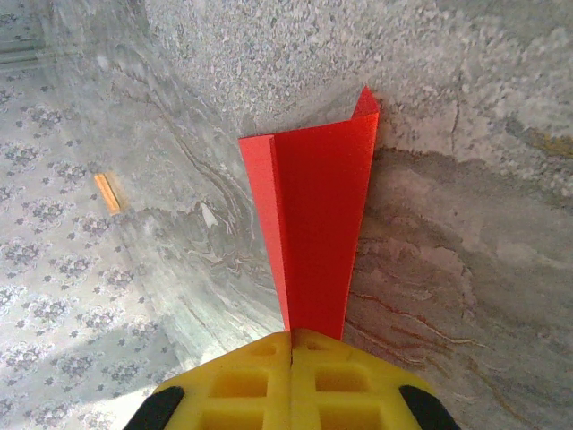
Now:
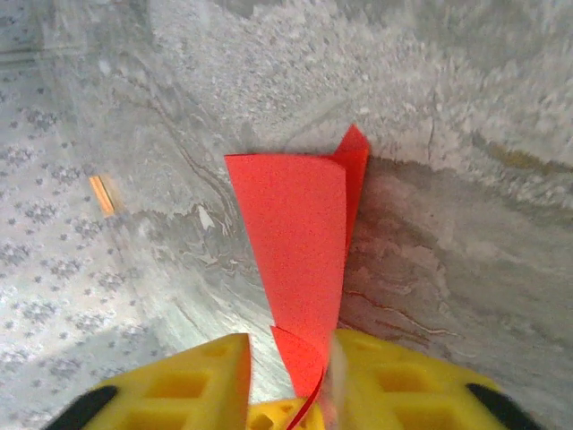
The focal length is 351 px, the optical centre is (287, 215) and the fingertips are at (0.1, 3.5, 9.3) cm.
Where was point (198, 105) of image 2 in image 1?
[197, 97]
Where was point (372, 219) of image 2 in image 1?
[387, 218]
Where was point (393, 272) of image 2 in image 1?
[411, 276]
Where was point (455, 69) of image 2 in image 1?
[486, 42]
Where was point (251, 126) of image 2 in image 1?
[252, 118]
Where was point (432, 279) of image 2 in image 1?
[456, 284]
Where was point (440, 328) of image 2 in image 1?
[465, 338]
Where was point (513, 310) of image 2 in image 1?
[553, 321]
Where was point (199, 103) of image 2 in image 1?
[197, 95]
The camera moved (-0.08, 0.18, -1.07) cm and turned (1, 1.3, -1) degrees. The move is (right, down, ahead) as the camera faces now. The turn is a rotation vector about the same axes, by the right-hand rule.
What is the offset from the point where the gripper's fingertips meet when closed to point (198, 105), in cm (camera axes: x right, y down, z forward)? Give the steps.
Same point in image 1: (197, 97)
Lens distortion: small
Corrected for the turn = (197, 97) rotated by (-1, -1.3, 1) degrees = (191, 101)
Disparity in x = 191 - 198 = -7 px, too small to triangulate
Depth by eye: about 18.7 cm
Right of the camera = (x - centre x) * depth / focal length = (198 - 287) * 18.7 / 351 = -4.7 cm
Down from the camera = (y - centre y) * depth / focal length = (105 - 215) * 18.7 / 351 = -5.9 cm
Offset = (right, down, depth) - fingertips = (-4.7, -5.9, 18.7) - (0.1, 3.5, 9.3) = (-4.8, -9.4, 9.4) cm
Between the fingers? no
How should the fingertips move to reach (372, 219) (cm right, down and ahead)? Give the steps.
Same point in image 1: (387, 218)
Lens distortion: small
Corrected for the turn = (387, 218) rotated by (-1, -1.3, 1) degrees = (378, 226)
Disparity in y = 226 - 219 = 7 px, too small to triangulate
Depth by eye: about 11.6 cm
Right of the camera = (x - centre x) * depth / focal length = (372 - 287) * 11.6 / 351 = 2.8 cm
Down from the camera = (y - centre y) * depth / focal length = (219 - 215) * 11.6 / 351 = 0.1 cm
Offset = (right, down, depth) - fingertips = (2.8, 0.1, 11.6) - (0.1, 3.5, 9.3) = (2.7, -3.4, 2.3) cm
Between the fingers? no
